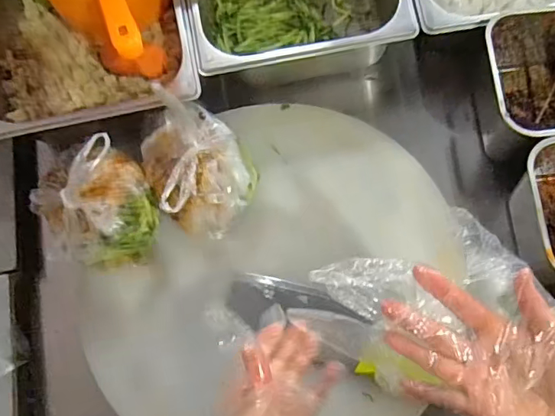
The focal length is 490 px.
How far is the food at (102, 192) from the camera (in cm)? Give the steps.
Edge pixels: (57, 160), (150, 253)
Actual size ≈ 15.2 cm
Size in pixels = √((150 − 57)² + (253 − 160)²) = 132 px
Depth = focal length × actual size / size in pixels = 490 × 15.2 / 132 = 56.4 cm
